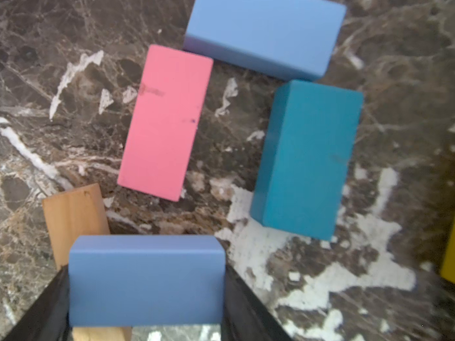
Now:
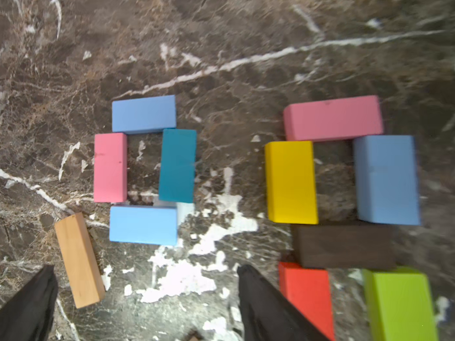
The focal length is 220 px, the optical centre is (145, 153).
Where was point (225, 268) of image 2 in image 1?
[338, 339]
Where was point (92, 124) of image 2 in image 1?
[134, 21]
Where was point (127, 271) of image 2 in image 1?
hidden
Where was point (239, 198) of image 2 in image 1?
[395, 228]
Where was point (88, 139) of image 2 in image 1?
[122, 50]
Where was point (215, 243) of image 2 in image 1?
[331, 295]
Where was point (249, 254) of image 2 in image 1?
[385, 326]
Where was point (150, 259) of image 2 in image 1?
hidden
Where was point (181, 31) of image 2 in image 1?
out of view
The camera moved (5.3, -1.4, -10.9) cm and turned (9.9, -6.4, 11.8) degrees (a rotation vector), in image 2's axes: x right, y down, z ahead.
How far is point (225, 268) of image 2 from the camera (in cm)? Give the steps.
Same point in image 1: (338, 339)
Lens distortion: small, but non-square pixels can throw off triangulation
Depth by eye ≈ 18.9 cm
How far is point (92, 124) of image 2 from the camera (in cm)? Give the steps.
Same point in image 1: (134, 21)
Lens distortion: small, but non-square pixels can throw off triangulation
Depth by eye ≈ 23.0 cm
